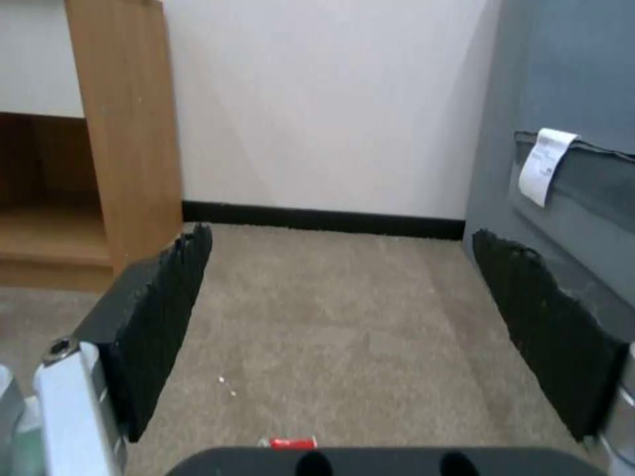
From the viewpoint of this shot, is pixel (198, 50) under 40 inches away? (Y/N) Y
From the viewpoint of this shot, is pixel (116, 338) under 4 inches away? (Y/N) Y
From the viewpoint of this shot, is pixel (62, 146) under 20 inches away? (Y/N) N
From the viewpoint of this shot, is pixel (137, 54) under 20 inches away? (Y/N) N
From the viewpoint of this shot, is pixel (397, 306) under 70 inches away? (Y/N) Y
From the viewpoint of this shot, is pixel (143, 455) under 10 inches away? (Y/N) N
